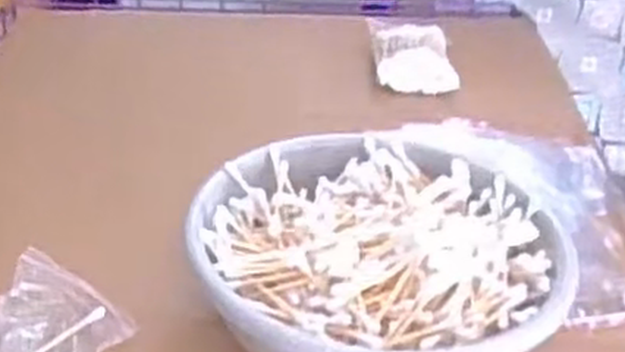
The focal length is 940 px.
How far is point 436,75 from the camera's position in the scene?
0.749 meters

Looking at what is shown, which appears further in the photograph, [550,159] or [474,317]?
[550,159]

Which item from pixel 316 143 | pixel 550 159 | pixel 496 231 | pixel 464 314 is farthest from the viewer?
pixel 550 159

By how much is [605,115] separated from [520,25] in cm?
17.8

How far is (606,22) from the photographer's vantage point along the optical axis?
0.929 meters

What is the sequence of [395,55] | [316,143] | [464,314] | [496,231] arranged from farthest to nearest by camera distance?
[395,55] > [316,143] > [496,231] > [464,314]

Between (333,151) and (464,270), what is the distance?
0.121 m

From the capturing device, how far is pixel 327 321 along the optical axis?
432 mm

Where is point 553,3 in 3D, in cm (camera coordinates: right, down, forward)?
(23.3, -16.7, 92.1)

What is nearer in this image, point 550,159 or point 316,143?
point 316,143

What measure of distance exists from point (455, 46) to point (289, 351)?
0.471m

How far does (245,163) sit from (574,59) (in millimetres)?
537

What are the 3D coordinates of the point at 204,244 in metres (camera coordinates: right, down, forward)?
(-0.053, 0.033, 0.456)

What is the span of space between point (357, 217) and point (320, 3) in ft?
2.643

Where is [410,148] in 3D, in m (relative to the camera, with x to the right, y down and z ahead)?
(0.055, -0.015, 0.534)

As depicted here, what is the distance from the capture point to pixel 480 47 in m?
0.817

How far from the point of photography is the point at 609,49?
0.944m

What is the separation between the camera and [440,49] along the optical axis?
772mm

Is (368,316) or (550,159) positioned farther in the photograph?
(550,159)

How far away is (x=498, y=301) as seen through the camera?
1.467ft

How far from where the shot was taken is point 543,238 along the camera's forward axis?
0.481 m

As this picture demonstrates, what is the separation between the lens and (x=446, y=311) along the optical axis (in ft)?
1.428

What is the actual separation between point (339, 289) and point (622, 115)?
2.068 ft
